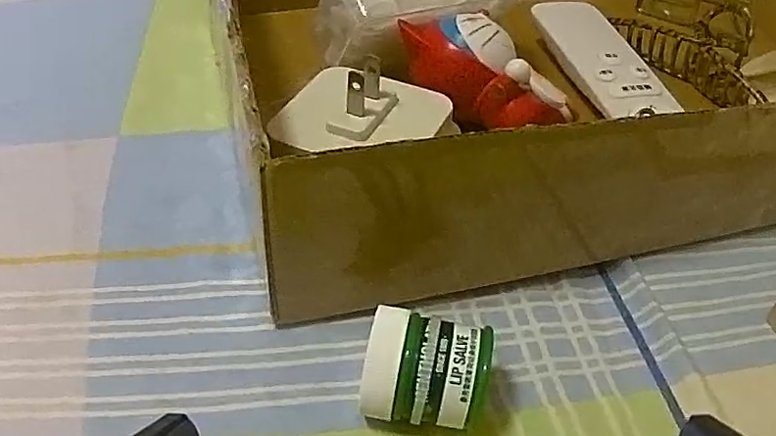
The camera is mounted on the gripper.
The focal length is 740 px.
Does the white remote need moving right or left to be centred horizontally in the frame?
left

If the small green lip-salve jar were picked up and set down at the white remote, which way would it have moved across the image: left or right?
right

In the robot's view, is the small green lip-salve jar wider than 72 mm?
no

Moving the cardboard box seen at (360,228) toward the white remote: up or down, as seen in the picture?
up

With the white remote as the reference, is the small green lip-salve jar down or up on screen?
down

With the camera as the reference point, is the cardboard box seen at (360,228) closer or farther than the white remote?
closer

